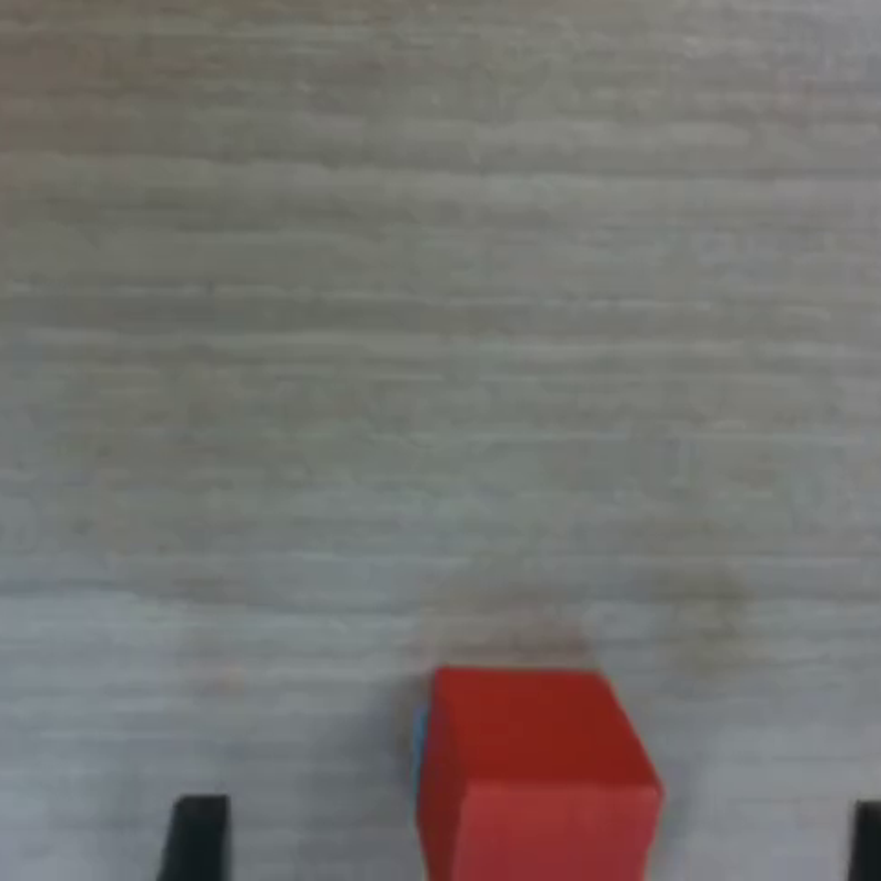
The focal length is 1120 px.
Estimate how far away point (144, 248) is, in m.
0.139
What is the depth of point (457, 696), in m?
0.158
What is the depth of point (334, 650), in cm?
16.2
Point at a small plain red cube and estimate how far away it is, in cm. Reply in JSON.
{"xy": [542, 788], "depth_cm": 14.1}
